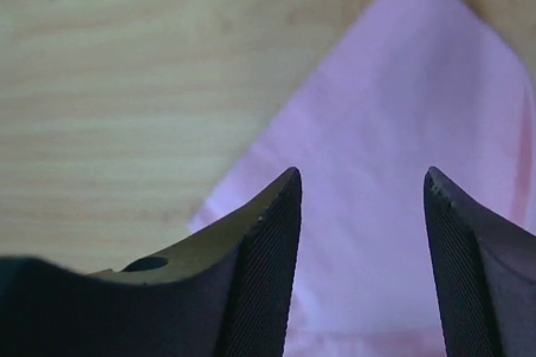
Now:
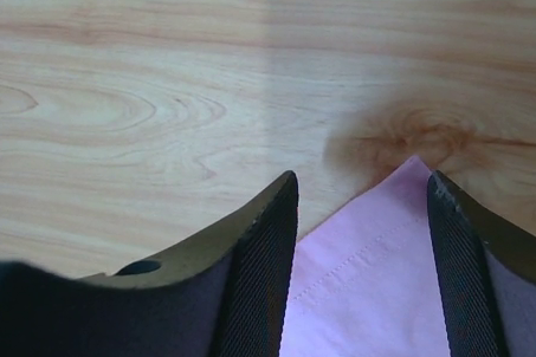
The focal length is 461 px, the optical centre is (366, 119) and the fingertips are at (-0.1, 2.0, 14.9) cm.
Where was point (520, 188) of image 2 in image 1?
out of view
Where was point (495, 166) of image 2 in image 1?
out of view
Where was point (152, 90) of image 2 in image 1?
out of view
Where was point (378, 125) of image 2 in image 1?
out of view
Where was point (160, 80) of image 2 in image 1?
out of view
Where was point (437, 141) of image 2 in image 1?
out of view
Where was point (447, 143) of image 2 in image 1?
out of view
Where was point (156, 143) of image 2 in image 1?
[178, 7]
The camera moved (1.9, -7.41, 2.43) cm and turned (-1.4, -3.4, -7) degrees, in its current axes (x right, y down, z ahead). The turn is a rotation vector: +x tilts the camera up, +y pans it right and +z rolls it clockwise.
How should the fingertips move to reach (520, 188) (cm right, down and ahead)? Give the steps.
Match in image 1: out of view, so can't triangulate
Estimated depth ≈ 14.5 cm
Right of the camera = (x - centre x) * depth / focal length = (520 - 366) * 14.5 / 461 = 4.8 cm
Down from the camera = (y - centre y) * depth / focal length = (188 - 119) * 14.5 / 461 = 2.2 cm
Offset = (right, down, depth) - fingertips = (4.8, 2.2, 14.5) - (-0.1, 2.0, 14.9) = (4.9, 0.2, -0.4) cm
If I closed now, would that point be between the fingertips? maybe
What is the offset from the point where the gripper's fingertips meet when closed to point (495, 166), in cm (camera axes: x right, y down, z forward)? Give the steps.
Match in image 1: out of view, so can't triangulate
Estimated depth ≈ 14.6 cm
Right of the camera = (x - centre x) * depth / focal length = (495 - 366) * 14.6 / 461 = 4.1 cm
Down from the camera = (y - centre y) * depth / focal length = (166 - 119) * 14.6 / 461 = 1.5 cm
Offset = (right, down, depth) - fingertips = (4.1, 1.5, 14.6) - (-0.1, 2.0, 14.9) = (4.2, -0.5, -0.3) cm
If I closed now, would that point be between the fingertips? maybe
